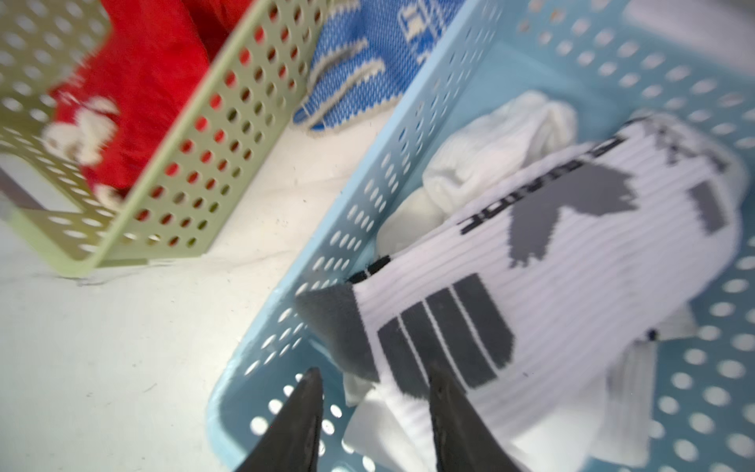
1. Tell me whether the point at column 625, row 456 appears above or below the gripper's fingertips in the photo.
below
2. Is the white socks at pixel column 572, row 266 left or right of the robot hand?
right
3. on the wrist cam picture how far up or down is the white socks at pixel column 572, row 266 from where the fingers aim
up: 1 inch
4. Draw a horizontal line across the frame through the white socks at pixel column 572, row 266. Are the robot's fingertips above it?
no
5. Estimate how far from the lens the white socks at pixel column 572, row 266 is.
5 inches
